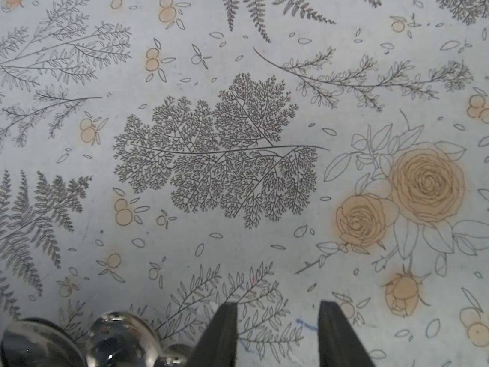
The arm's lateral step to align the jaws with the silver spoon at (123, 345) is 8 centimeters left.
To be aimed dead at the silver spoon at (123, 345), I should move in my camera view down.
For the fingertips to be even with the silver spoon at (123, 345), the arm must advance 3 centimeters.
